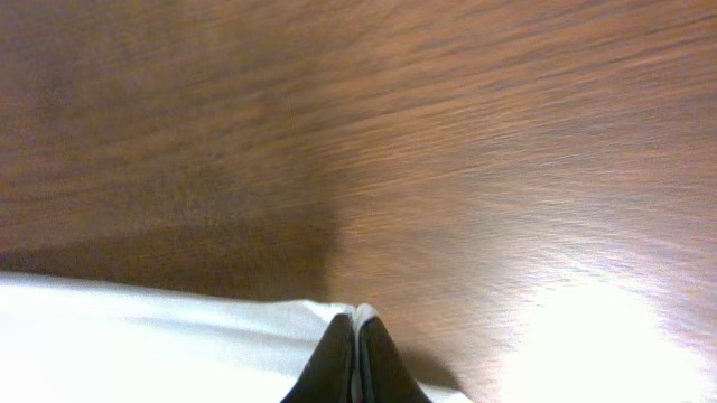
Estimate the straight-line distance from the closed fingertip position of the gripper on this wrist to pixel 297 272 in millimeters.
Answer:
44

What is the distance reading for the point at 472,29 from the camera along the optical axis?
11.0 centimetres

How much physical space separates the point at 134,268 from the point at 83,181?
0.04 metres

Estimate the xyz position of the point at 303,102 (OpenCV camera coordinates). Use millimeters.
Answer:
(-17, -33, 121)

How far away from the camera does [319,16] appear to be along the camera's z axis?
0.12m

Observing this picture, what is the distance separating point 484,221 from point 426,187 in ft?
0.07

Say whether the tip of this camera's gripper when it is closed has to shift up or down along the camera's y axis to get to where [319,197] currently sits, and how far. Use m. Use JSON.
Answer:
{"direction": "up", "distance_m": 0.036}

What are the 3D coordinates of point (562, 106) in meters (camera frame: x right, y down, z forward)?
(0.064, -0.029, 0.111)

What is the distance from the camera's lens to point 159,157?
13.2cm

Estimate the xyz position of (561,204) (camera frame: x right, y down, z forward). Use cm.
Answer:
(6.6, 0.1, 11.6)

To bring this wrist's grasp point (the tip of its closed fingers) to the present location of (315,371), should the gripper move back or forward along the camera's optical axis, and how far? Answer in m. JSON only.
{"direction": "back", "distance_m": 0.031}

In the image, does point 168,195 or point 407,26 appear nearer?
point 407,26

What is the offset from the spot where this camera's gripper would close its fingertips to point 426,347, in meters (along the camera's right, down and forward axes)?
(0.026, 0.018, 0.036)

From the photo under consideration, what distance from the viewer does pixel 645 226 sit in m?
0.11

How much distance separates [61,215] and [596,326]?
20.2cm

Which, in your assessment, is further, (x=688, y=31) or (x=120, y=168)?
(x=120, y=168)

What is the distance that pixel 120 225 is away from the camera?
0.14 meters

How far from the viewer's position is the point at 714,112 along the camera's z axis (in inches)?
4.16

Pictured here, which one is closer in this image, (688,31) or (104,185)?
(688,31)

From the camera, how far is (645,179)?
111 millimetres

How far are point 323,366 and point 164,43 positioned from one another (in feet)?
0.39

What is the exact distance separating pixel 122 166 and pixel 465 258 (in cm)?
12.9

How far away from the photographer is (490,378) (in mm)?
130

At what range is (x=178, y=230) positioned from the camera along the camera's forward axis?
0.446 ft

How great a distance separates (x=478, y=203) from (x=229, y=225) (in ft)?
0.29
